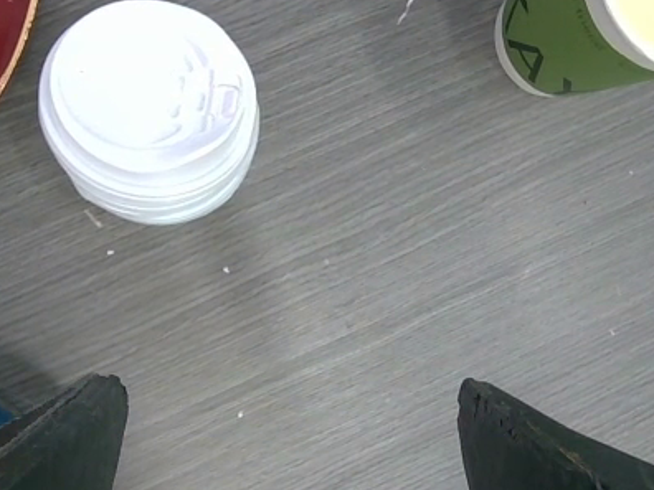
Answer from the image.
For this image, determine the depth of the white lid seen at 149,81. (in centimeters)
26.4 cm
Tell me if the white lid seen at 149,81 is wider than 6 cm.
Yes
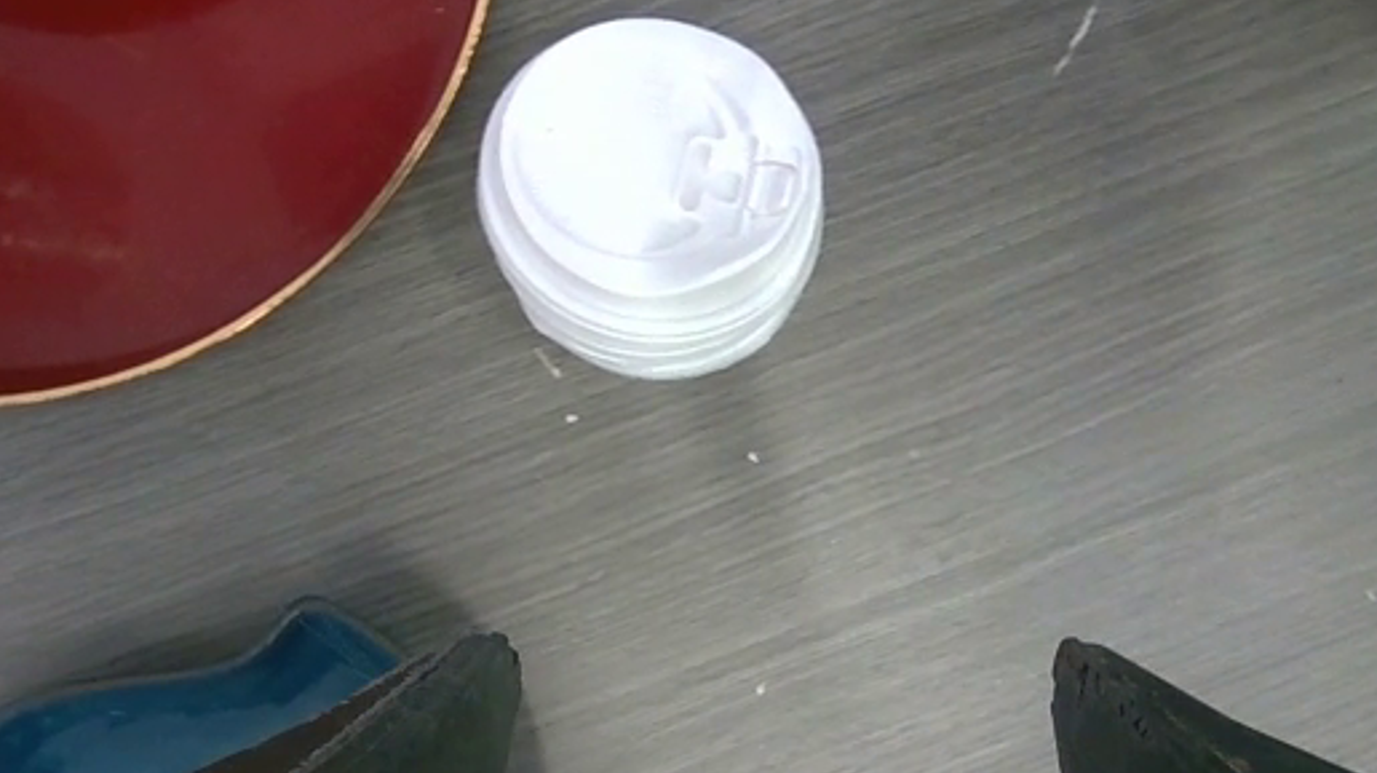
For this image, determine the depth of the red plate seen at 204,70. (in centimeters)
29.3 cm
Tell me if the lid seen at 656,145 is wider than 10 cm.
No
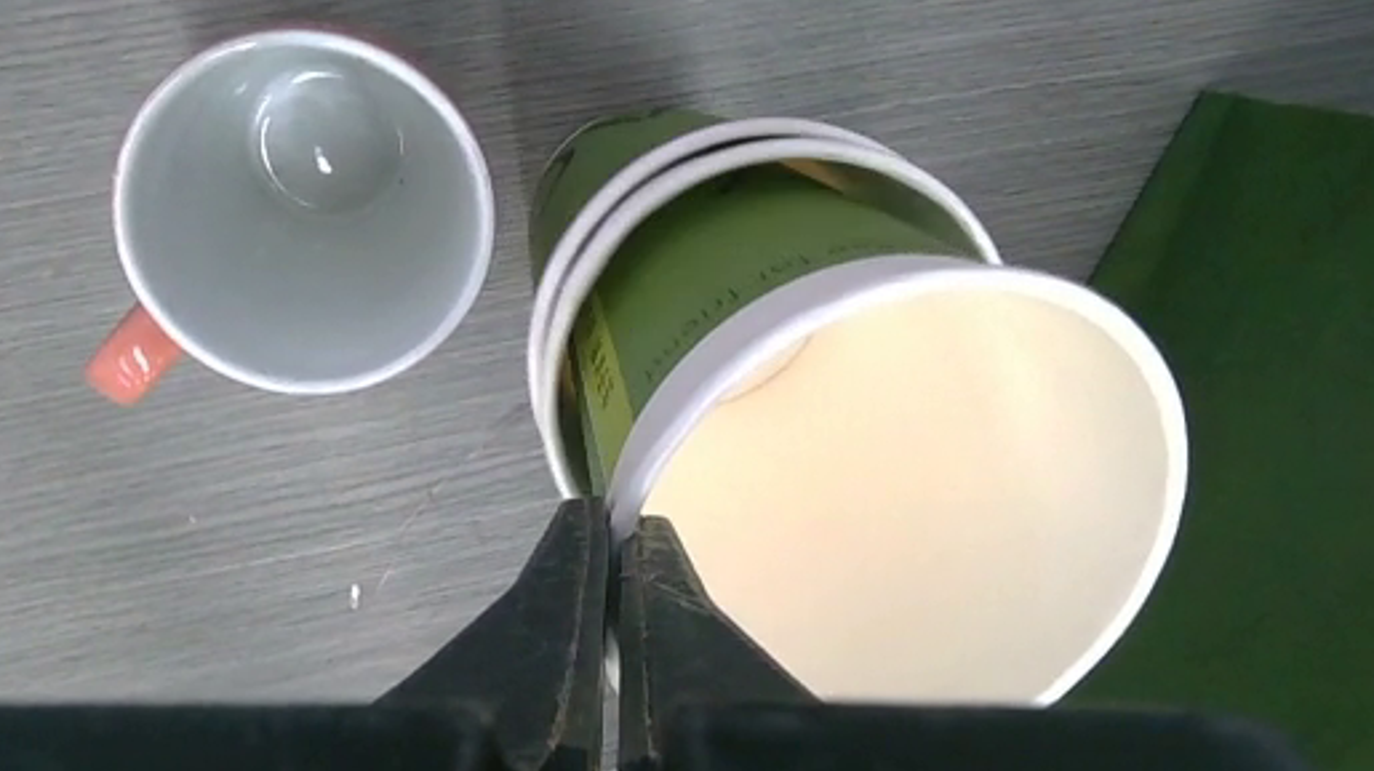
For this image, determine the depth of the cup seen at 300,180. (in centimeters)
26.8 cm
Tell me if the cup seen at 300,180 is wider than 5 cm.
Yes
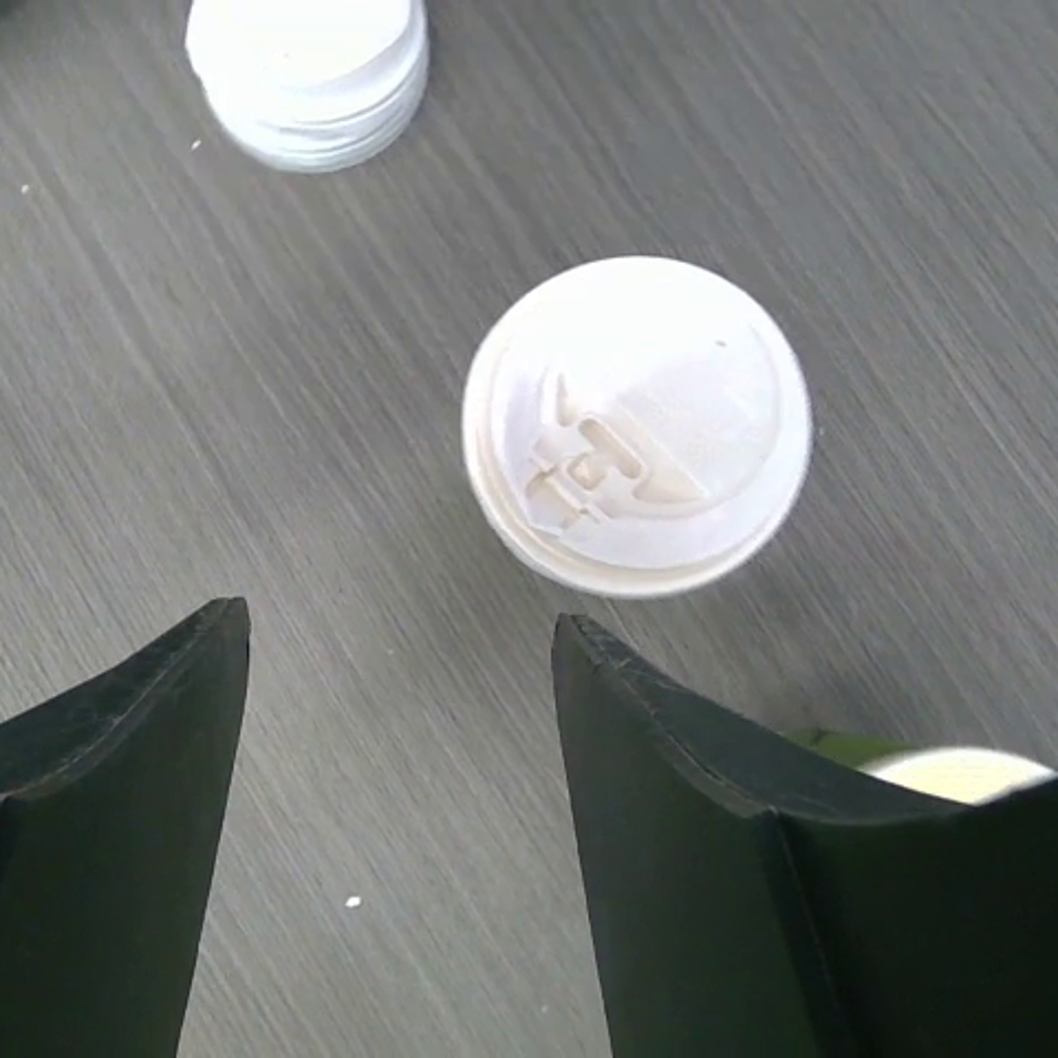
For this image, determine the depth of the round white plastic lid seen at 638,408. (in centimeters)
21.7 cm
Tell me if the round white plastic lid seen at 638,408 is wider than 20 cm.
No
